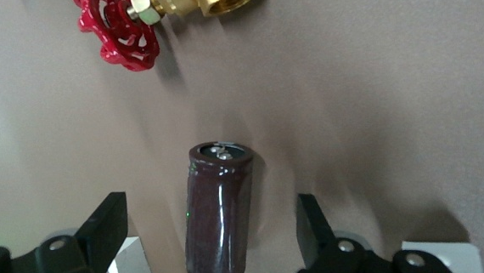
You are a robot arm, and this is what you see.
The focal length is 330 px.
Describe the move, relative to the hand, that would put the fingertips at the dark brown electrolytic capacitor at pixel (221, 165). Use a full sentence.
For the jaws to reach the dark brown electrolytic capacitor, they need to travel 0.6 cm to the right, 3.1 cm up and 1.7 cm back.

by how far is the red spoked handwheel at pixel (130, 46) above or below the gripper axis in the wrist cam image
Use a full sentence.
The end-effector-frame vertical offset from the gripper line to the red spoked handwheel comes out to 8.3 cm up.

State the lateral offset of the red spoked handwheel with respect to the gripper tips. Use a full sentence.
The side offset from the fingertips to the red spoked handwheel works out to 3.5 cm to the left.

